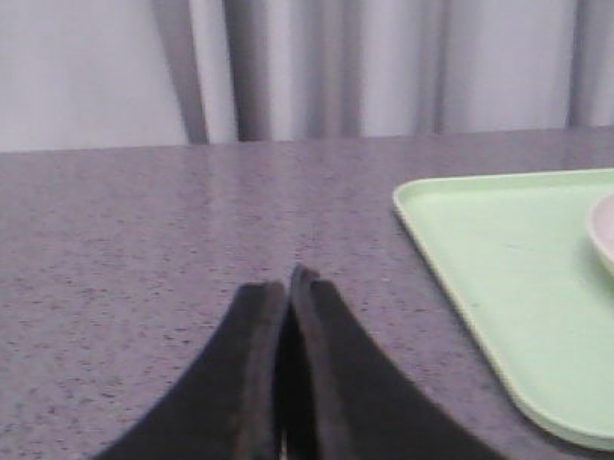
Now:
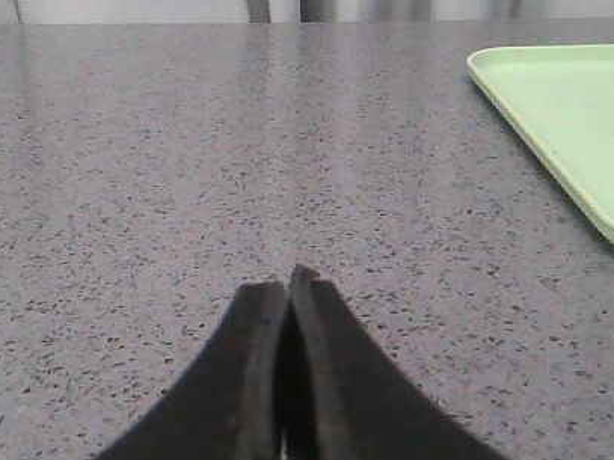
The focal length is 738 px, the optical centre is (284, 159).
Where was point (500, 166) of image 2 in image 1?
[427, 322]
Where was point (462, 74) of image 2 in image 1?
[389, 207]
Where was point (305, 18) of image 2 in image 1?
[242, 135]
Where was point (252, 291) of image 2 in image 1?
on the gripper
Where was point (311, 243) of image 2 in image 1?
hidden
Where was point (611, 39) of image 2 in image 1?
[526, 158]
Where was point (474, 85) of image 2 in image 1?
[401, 223]
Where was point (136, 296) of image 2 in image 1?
out of view
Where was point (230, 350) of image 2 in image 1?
on the gripper
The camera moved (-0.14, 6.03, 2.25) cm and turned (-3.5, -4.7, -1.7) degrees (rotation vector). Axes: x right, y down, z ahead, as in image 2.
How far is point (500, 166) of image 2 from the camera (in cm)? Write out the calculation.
In image 1: (427, 322)
Lens distortion: small
Corrected for the turn = (427, 322) rotated by (3.5, 4.7, 1.7) degrees = (485, 283)
Disparity in y = 283 - 166 = 117 px
Pixels from centre = 283 - 159 = 124 px
Depth = (focal length * move down - pixels from centre * move ahead) / disparity = (738 * 6.03 - 124 * 2.25) / 117 = (4450.14 - 279) / 117 = 4171.14 / 117 = 35.7 cm
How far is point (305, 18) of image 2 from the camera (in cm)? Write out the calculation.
In image 1: (242, 135)
Lens distortion: small
Corrected for the turn = (242, 135) rotated by (3.5, 4.7, 1.7) degrees = (304, 89)
Disparity in y = 89 - 18 = 71 px
Pixels from centre = 89 - 159 = -70 px
Depth = (focal length * move down - pixels from centre * move ahead) / disparity = (738 * 6.03 - (-70) * 2.25) / 71 = (4450.14 - (-157.5)) / 71 = 4607.64 / 71 = 64.9 cm
